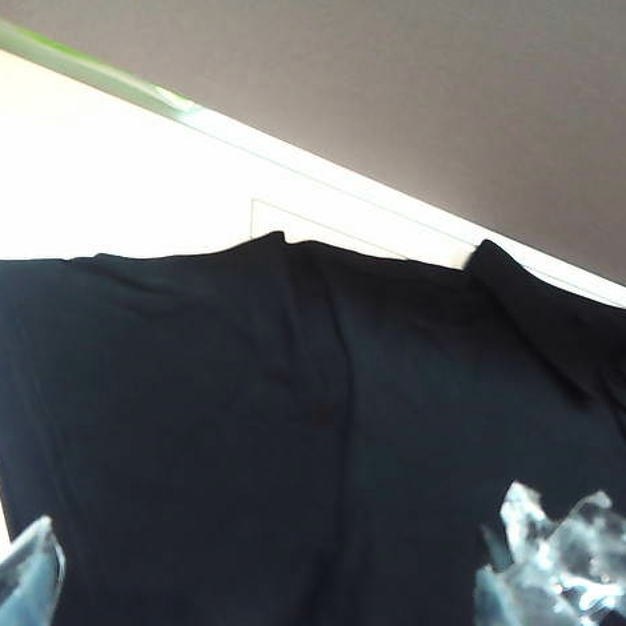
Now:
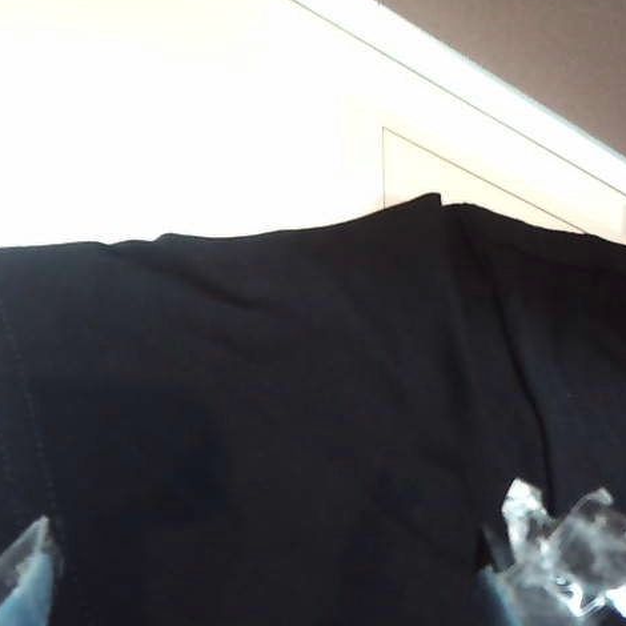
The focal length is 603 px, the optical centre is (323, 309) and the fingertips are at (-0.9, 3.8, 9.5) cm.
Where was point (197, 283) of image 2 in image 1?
[119, 279]
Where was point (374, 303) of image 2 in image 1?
[235, 294]
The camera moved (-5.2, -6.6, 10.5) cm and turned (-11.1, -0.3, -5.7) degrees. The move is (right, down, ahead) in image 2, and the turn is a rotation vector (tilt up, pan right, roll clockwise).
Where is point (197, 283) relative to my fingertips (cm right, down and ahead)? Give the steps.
Same point in image 1: (119, 279)
Lens distortion: small
With the camera's turn undone = (119, 279) rotated by (11.1, 0.3, 5.7) degrees = (126, 139)
Shift in y = 139 - 283 = -144 px
Pixels from centre = 139 - 309 = -170 px
Depth = (focal length × move down - pixels from centre × move ahead) / shift = (603 × (-6.6) - (-170) × 10.5) / (-144) = (-3979.8 - (-1785)) / (-144) = -2194.8 / (-144) = 15.2 cm
Right of the camera = (x - centre x) × depth / focal length = (197 - 323) × 15.2 / 603 = -3.2 cm
Down from the camera = (y - centre y) × depth / focal length = (283 - 309) × 15.2 / 603 = -0.7 cm
From the fingertips = (right, down, depth) - fingertips = (-3.2, -0.7, 15.2) - (-0.9, 3.8, 9.5) = (-2.3, -4.5, 5.7) cm
Between the fingers? no
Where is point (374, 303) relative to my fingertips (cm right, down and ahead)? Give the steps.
Same point in image 1: (235, 294)
Lens distortion: small
With the camera's turn undone = (235, 294) rotated by (11.1, 0.3, 5.7) degrees = (244, 166)
Shift in y = 166 - 303 = -137 px
Pixels from centre = 166 - 309 = -143 px
Depth = (focal length × move down - pixels from centre × move ahead) / shift = (603 × (-6.6) - (-143) × 10.5) / (-137) = (-3979.8 - (-1501.5)) / (-137) = -2478.3 / (-137) = 18.1 cm
Right of the camera = (x - centre x) × depth / focal length = (374 - 323) × 18.1 / 603 = 1.5 cm
Down from the camera = (y - centre y) × depth / focal length = (303 - 309) × 18.1 / 603 = -0.2 cm
From the fingertips = (right, down, depth) - fingertips = (1.5, -0.2, 18.1) - (-0.9, 3.8, 9.5) = (2.4, -4.0, 8.6) cm
Between the fingers? no
